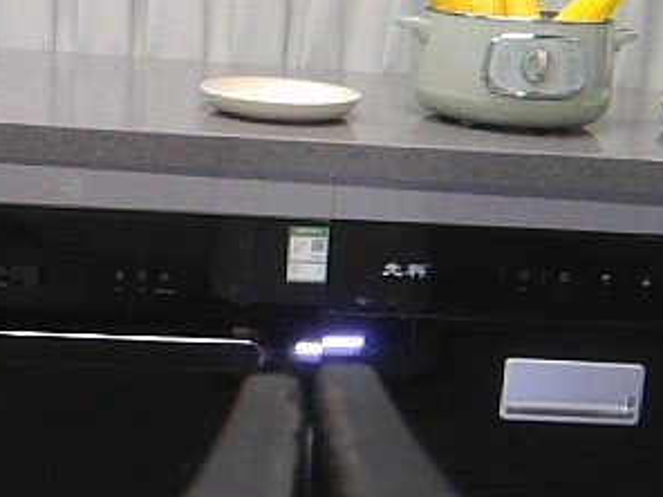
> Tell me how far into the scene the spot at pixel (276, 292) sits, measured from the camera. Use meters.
Depth: 1.216 meters.
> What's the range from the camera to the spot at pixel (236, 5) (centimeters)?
The camera is 171.9 centimeters from the spot at pixel (236, 5).
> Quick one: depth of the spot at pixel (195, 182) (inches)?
It's roughly 46.0 inches from the lens.
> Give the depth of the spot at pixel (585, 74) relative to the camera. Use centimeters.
The spot at pixel (585, 74) sits about 126.9 centimeters away.
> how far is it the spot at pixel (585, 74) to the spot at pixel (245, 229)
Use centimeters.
About 42.9 centimeters apart.
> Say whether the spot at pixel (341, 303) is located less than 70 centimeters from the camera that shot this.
No
